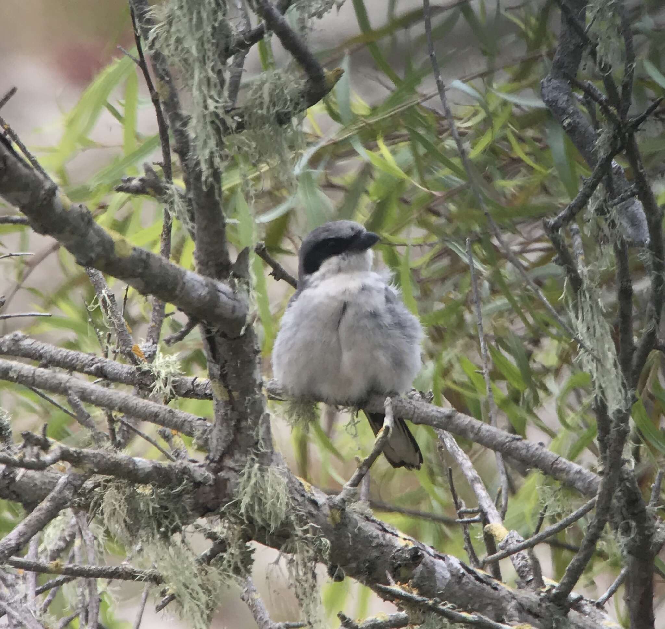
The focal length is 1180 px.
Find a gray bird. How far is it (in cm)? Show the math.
Location: (348, 332)
Endpoints: (319, 228), (390, 464)
Apparent span = sqrt((390 - 319)**2 + (464 - 228)**2) = 246 px
True span ~ 15.3 cm
Depth = focal length * true span / apparent span = 1180 * 15.3 / 246 = 73.4 cm
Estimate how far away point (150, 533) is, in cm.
50.8
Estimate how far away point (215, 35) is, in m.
0.477
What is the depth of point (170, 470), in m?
0.494
